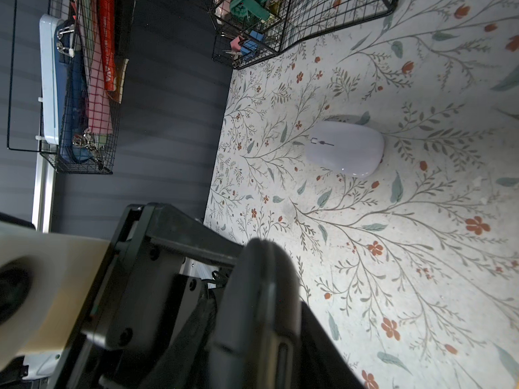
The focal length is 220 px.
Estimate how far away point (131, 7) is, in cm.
38.9
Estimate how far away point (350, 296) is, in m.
0.268
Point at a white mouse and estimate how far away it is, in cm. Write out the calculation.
Location: (344, 148)
Edge pixels: (309, 138), (381, 157)
Size in the image = sqrt((381 - 309)**2 + (157 - 138)**2) = 74 px
Real size ~ 9.8 cm
Depth = focal length * real size / size in the image = 220 * 9.8 / 74 = 29.1 cm
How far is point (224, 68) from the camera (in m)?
0.630
